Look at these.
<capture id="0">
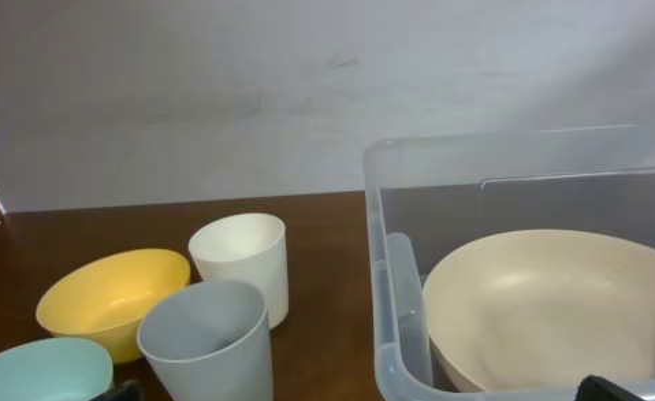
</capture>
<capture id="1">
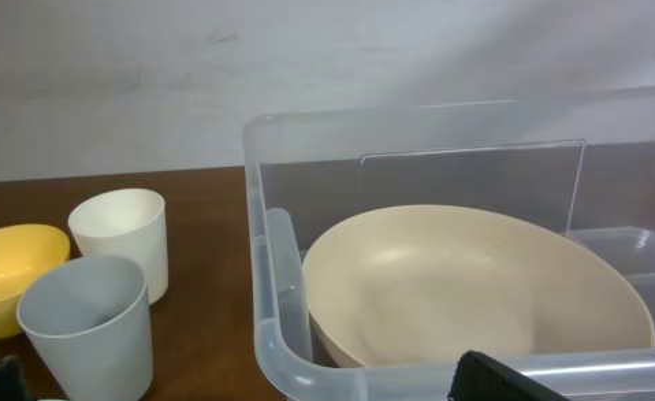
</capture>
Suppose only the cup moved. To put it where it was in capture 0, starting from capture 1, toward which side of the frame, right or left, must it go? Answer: Right.
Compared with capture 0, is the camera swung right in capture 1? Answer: Yes.
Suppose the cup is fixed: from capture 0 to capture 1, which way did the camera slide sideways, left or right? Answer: Right.
